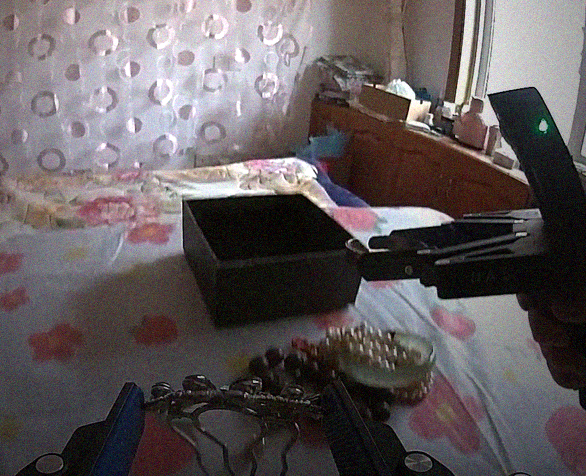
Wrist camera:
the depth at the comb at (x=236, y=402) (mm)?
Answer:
115 mm
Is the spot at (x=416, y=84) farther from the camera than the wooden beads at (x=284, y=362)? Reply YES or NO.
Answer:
YES
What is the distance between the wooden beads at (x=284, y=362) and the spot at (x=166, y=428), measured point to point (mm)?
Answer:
92 mm
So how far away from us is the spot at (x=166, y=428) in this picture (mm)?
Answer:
191 mm
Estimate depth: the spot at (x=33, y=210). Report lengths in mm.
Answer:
955 mm
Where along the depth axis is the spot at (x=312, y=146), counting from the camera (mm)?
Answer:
1999 mm
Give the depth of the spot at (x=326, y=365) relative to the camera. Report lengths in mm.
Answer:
246 mm
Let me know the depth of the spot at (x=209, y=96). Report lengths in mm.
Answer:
2044 mm
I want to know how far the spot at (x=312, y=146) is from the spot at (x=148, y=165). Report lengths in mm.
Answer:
930 mm
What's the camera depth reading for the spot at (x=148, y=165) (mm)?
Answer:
2055 mm
